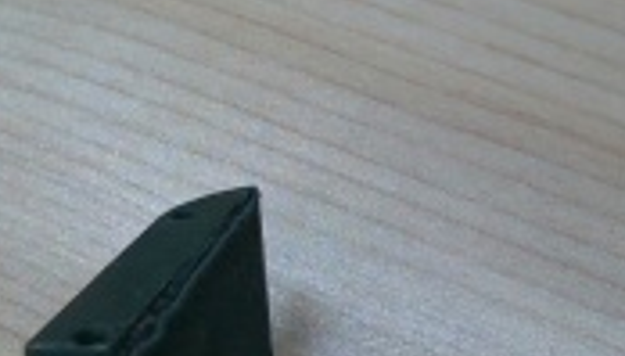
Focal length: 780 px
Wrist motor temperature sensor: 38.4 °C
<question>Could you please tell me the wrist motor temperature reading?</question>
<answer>38.4 °C</answer>
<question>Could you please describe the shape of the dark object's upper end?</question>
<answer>It tapers to a pointed tip with a slightly curved edge.</answer>
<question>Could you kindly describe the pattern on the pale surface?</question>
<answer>It has a wood-grain pattern of thin, roughly parallel lines running diagonally.</answer>
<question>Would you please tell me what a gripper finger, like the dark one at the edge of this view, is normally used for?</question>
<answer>It is normally used for grasping and holding objects.</answer>
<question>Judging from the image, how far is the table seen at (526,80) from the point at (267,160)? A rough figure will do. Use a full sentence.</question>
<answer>The Euclidean distance from the table seen at (526,80) to the point at (267,160) measures 4 centimeters.</answer>
